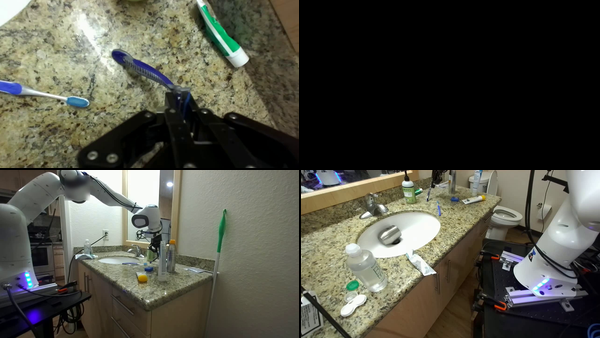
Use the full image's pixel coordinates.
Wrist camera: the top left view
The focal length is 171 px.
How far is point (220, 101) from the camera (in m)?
0.283
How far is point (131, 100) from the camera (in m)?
0.241
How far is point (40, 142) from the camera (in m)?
0.208
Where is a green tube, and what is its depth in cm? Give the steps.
Pixel: (220, 32)
Opposite edges: (199, 11), (243, 65)
Size in the image = √((243 − 199)² + (65 − 11)²) = 70 px
Actual size ≈ 11.0 cm
Distance = focal length × actual size ÷ size in the image = 171 × 11.0 ÷ 70 = 26.9 cm
